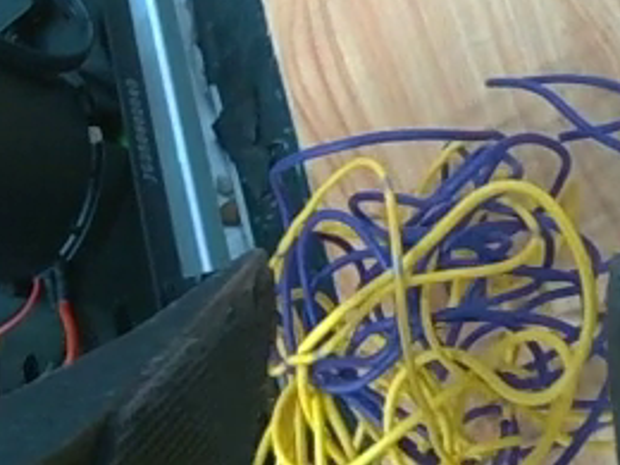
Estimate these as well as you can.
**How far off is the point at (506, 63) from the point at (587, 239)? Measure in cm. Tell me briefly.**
The distance is about 4.8 centimetres.

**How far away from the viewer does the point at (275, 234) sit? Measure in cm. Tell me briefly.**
Around 29.9 centimetres.

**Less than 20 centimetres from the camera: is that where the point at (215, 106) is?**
nope

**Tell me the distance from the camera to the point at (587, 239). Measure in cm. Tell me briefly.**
Depth: 21.1 centimetres.

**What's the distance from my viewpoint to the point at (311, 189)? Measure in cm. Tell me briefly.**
Depth: 29.1 centimetres.

